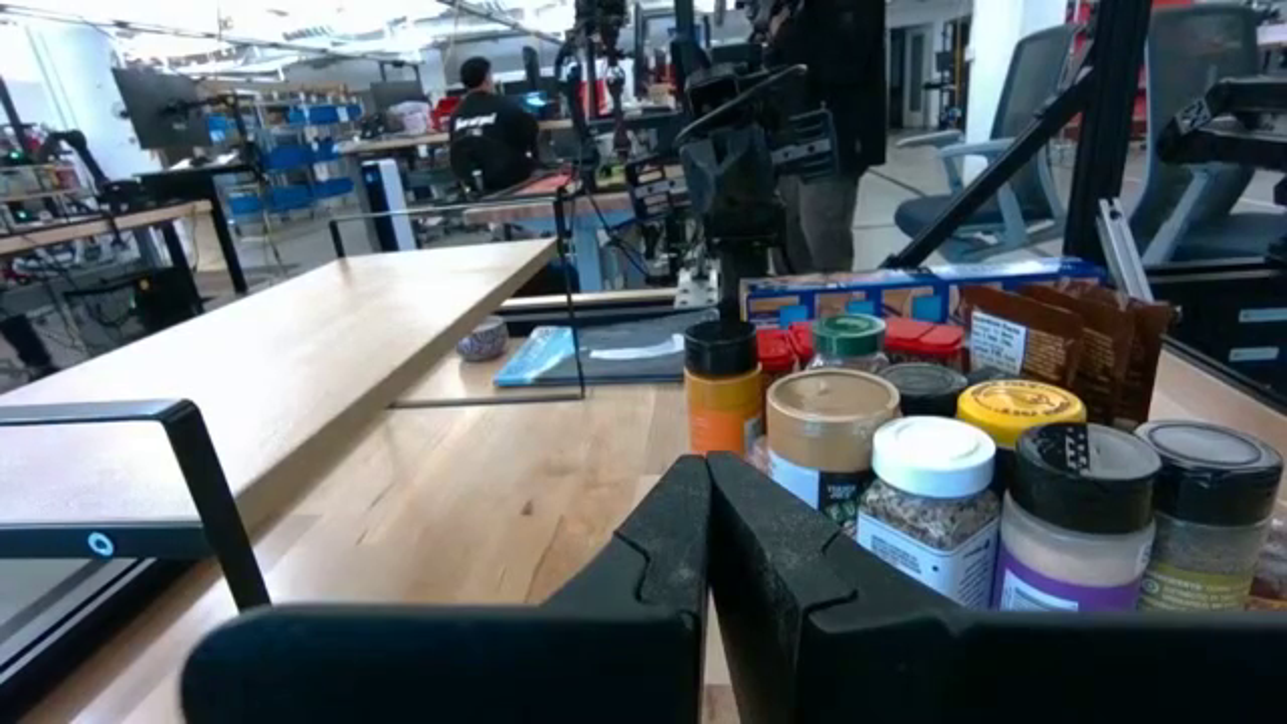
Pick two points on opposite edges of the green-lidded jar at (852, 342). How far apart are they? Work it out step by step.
Real size ≈ 3.7 cm
Edge pixels: (815, 338), (881, 345)
Size in the image = √((881 - 815)² + (345 - 338)²) = 66 px
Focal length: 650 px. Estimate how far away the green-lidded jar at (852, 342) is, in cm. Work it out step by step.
Distance = focal length × real size / size in the image = 650 × 3.7 / 66 = 36.4 cm
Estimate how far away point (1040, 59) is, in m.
2.034
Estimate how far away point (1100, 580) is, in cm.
22.6
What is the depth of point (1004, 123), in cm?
207.1
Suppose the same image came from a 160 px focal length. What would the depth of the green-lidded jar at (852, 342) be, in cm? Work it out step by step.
Distance = focal length × real size / size in the image = 160 × 3.7 / 66 = 9.0 cm
